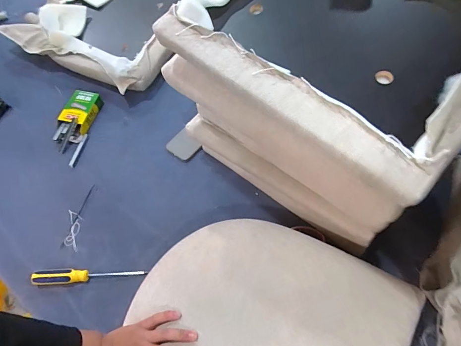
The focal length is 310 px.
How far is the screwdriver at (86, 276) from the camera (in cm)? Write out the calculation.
Edges: (30, 279), (147, 271)
Actual size parallel to the image plane ~ 25.1 cm
Apparent size = sqrt((147 - 30)**2 + (279 - 271)**2) = 117 px
Distance = focal length * actual size / apparent size = 310 * 25.1 / 117 = 66.5 cm
